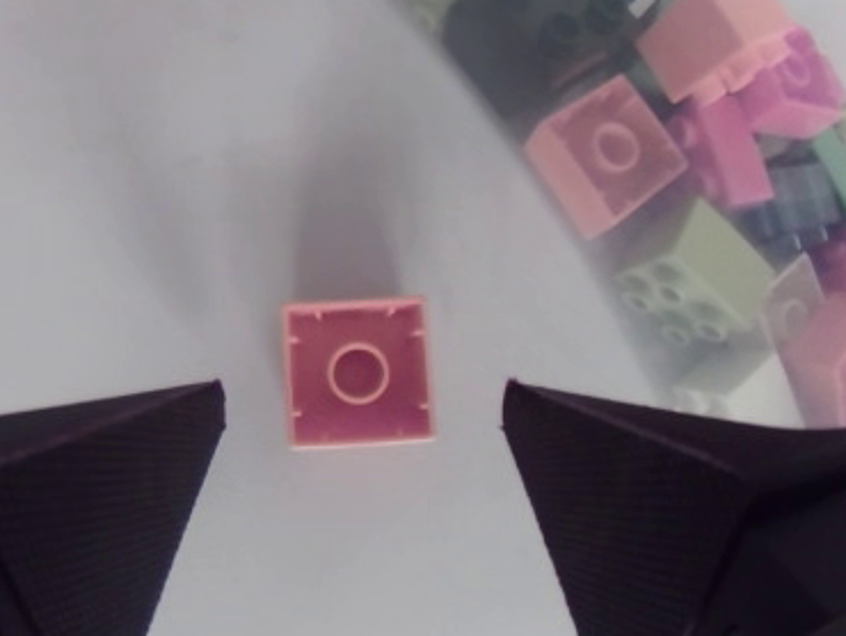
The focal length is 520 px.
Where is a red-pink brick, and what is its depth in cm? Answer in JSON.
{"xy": [357, 371], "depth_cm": 11.1}
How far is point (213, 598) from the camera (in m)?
0.114
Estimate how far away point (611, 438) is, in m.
0.066
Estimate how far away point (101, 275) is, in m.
0.132
